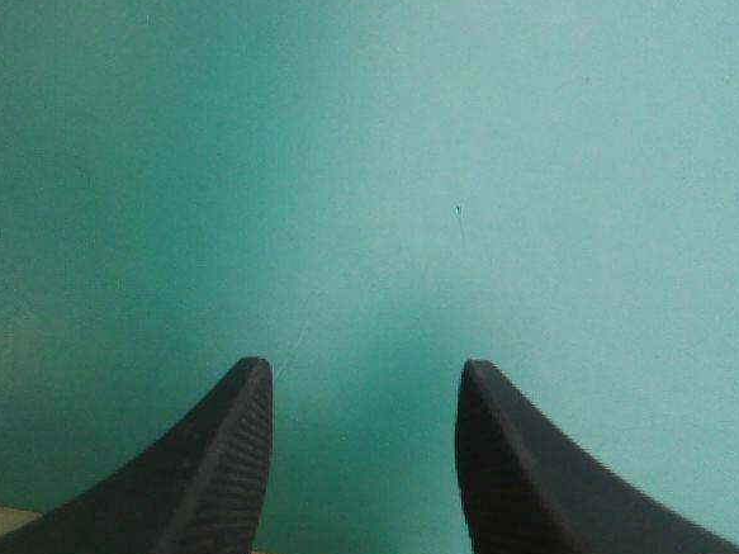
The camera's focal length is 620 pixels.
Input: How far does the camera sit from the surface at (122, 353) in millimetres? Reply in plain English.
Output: About 309 mm from the camera.
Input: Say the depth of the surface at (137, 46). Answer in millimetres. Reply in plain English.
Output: Its depth is about 324 mm.
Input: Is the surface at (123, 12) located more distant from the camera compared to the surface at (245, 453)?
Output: yes
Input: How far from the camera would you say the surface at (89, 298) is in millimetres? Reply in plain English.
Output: Close to 312 mm.
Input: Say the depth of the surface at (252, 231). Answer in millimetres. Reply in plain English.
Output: Close to 309 mm.
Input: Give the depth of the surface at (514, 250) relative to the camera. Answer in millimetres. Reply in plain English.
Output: Roughly 294 mm from the viewpoint.
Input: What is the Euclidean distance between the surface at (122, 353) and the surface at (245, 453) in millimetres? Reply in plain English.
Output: Approximately 232 mm.
